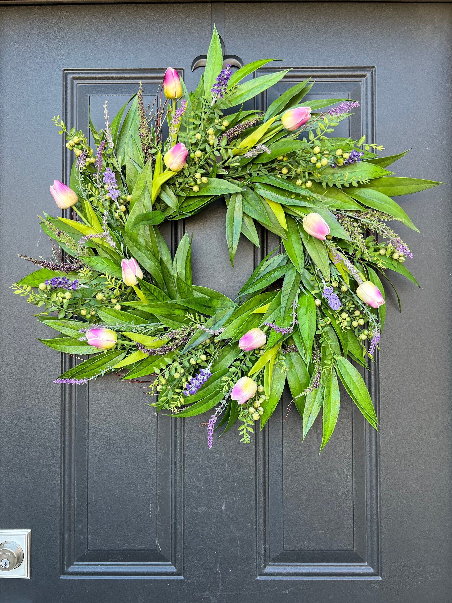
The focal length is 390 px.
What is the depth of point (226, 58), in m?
0.930
